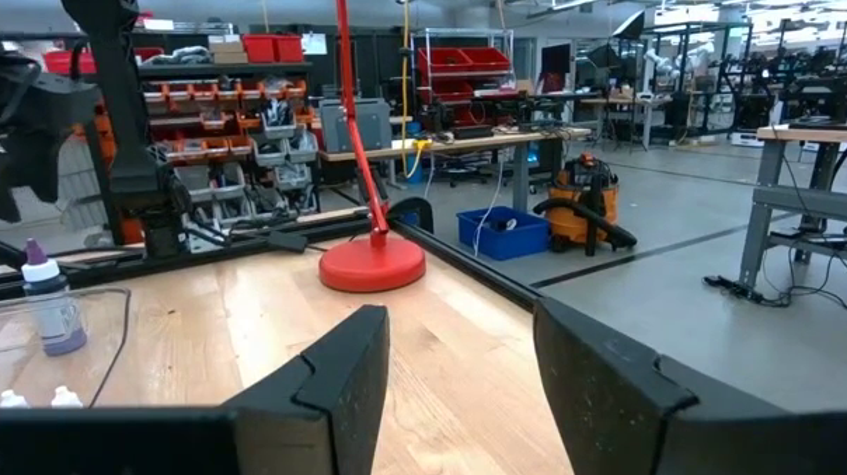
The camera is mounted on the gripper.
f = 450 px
Is the small bottle at (66,397) less than 46 cm from the gripper's fingertips? Answer yes or no.
Yes.
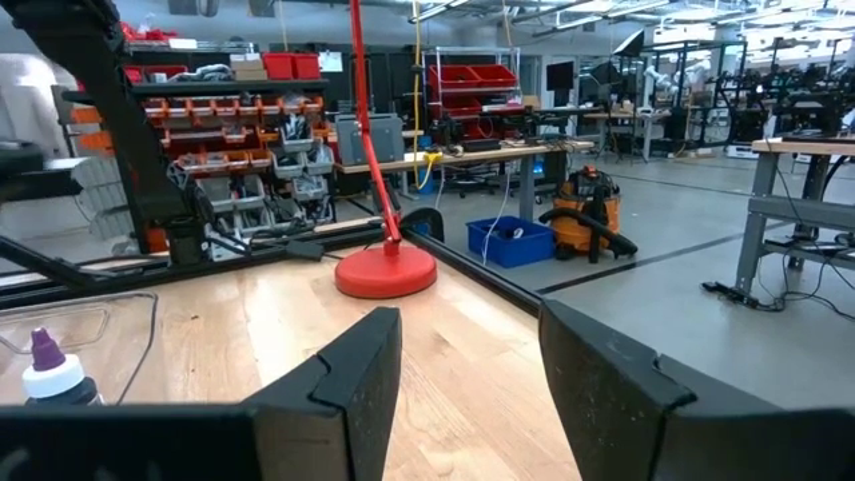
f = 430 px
Is the small bottle less than 49 cm from the gripper's fingertips? Answer yes or no.
Yes.
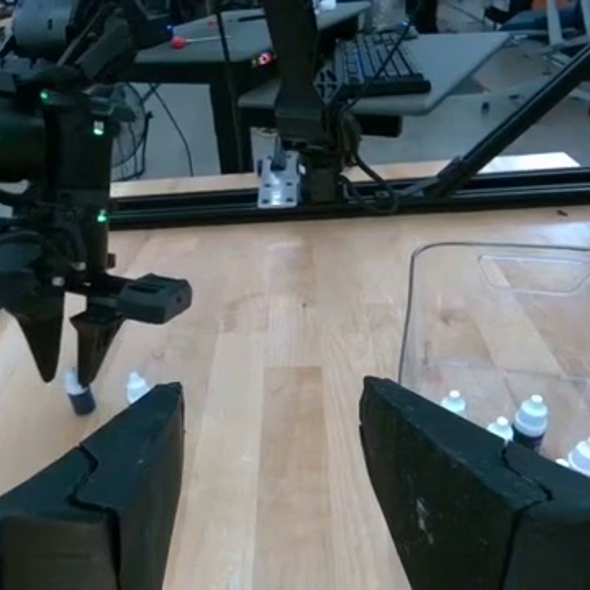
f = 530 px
Is the white cap at (533,412) less than 20 cm from the gripper's fingertips? Answer yes or no.
No.
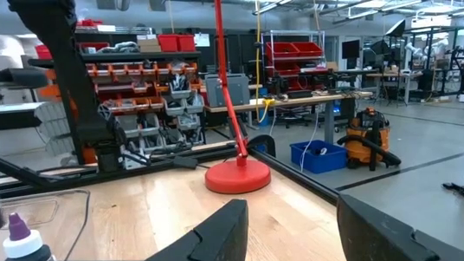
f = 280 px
Is the small bottle at (25,248) less than 21 cm from the gripper's fingertips? Answer yes or no.
No.
